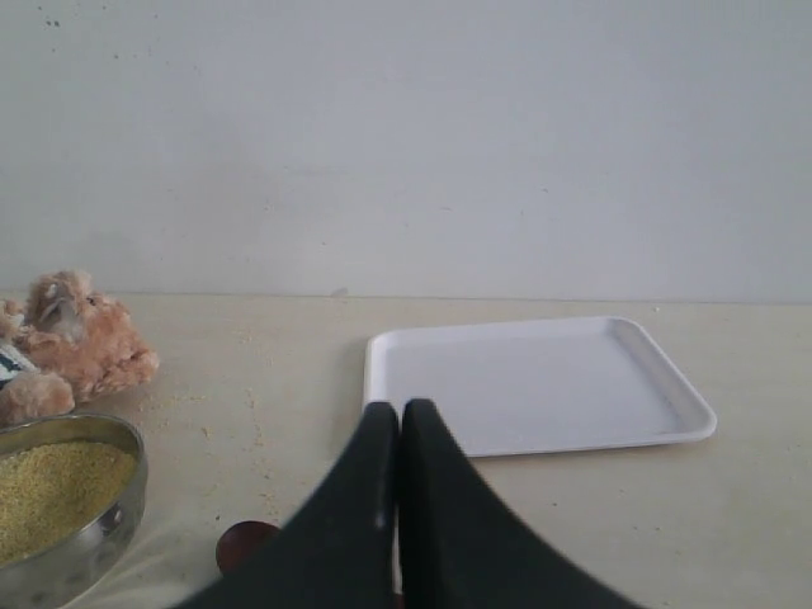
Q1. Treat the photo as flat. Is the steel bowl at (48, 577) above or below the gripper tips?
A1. In the photo, the steel bowl at (48, 577) is below the gripper tips.

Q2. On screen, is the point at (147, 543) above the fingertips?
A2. No.

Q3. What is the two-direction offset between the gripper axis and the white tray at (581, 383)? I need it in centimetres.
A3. It's 15.7 cm right and 19.9 cm down.

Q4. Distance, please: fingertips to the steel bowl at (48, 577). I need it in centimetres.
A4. 29.3 cm, roughly.

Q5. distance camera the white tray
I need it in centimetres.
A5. The white tray sits about 53.5 cm away.

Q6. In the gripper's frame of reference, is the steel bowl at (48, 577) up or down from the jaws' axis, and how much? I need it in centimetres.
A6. Move 18.1 cm down.

